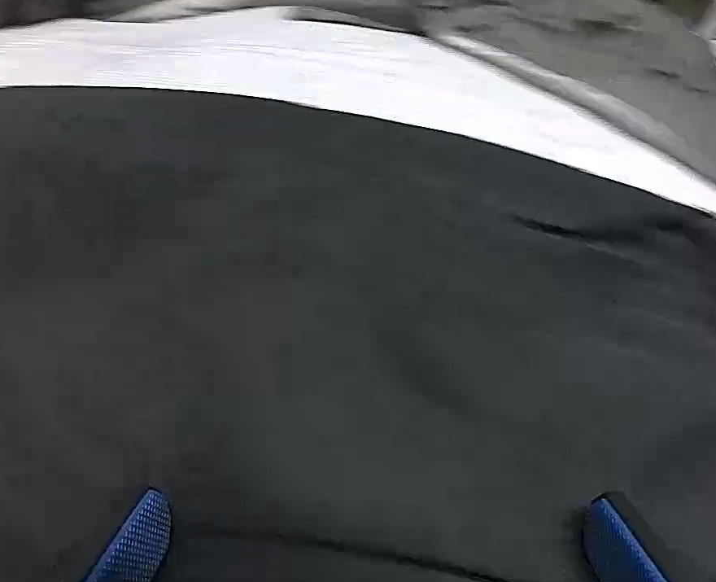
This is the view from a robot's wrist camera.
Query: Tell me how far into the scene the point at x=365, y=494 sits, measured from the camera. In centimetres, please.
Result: 11.3 centimetres
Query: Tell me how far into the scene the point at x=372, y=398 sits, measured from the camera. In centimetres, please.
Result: 13.3 centimetres
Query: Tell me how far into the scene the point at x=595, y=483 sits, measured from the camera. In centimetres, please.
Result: 12.2 centimetres
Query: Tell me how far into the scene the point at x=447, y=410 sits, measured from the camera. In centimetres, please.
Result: 13.4 centimetres
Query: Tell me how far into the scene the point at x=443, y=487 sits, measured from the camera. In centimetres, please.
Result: 11.6 centimetres
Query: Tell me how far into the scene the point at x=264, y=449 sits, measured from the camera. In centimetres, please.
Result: 11.9 centimetres
